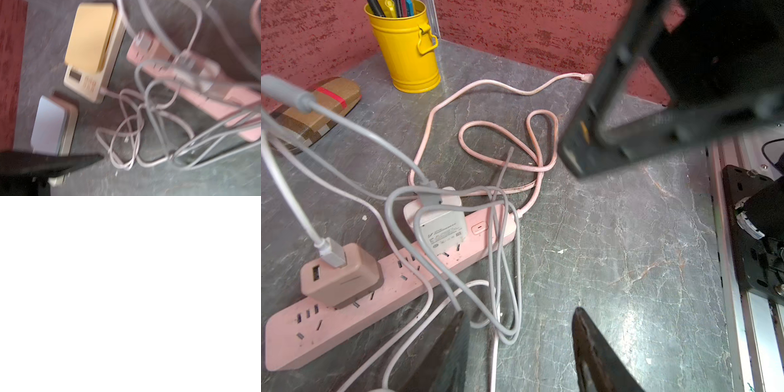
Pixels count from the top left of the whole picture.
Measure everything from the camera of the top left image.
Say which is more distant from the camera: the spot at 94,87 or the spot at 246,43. The spot at 94,87 is the more distant one.
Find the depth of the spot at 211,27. Its depth is about 10.6 inches.
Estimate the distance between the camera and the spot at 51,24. Around 23.5 inches.
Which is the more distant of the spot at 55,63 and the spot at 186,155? The more distant is the spot at 55,63.
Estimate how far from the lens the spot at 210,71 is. The depth is 6.8 inches.
